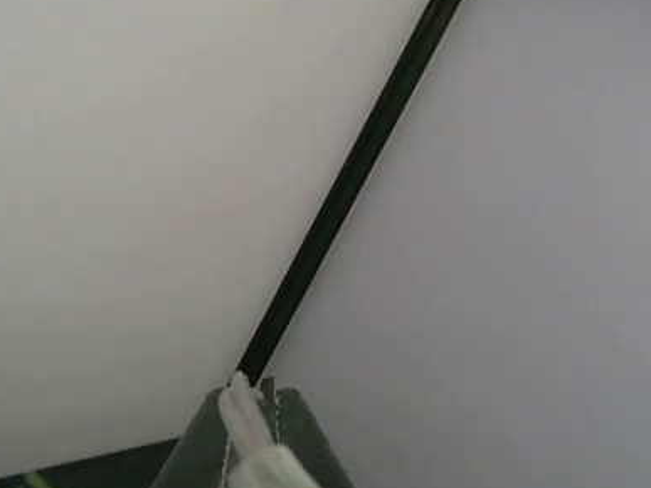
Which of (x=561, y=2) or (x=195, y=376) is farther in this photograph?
(x=195, y=376)

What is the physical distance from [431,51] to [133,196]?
468 millimetres

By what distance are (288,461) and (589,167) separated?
2.624 feet

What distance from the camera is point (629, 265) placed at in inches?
30.41

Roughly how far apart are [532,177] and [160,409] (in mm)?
580

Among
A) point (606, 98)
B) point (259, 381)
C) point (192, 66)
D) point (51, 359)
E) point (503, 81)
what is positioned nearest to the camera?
point (192, 66)

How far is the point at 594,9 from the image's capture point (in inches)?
31.64

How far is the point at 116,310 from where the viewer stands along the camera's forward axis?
74.3 cm

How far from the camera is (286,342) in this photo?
100.0cm

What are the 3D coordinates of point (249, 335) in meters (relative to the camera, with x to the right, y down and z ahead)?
(-0.115, 0.136, 0.993)

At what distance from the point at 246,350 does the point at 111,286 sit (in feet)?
1.084

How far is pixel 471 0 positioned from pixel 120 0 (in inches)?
20.37

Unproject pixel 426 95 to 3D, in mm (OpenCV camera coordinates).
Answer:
(136, -204, 907)

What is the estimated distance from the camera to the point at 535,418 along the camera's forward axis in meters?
0.814

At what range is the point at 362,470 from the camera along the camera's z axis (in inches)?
36.30

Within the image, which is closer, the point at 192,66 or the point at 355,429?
the point at 192,66

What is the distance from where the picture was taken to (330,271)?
96.8cm

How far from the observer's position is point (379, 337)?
922mm

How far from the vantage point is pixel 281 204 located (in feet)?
2.879

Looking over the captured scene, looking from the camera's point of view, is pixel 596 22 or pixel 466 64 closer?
pixel 596 22

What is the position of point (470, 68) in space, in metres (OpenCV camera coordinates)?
(0.189, -0.232, 0.877)

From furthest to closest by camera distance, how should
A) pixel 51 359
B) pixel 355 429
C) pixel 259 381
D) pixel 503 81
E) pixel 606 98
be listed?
pixel 259 381 > pixel 355 429 > pixel 503 81 > pixel 606 98 > pixel 51 359

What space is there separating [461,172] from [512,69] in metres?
0.143
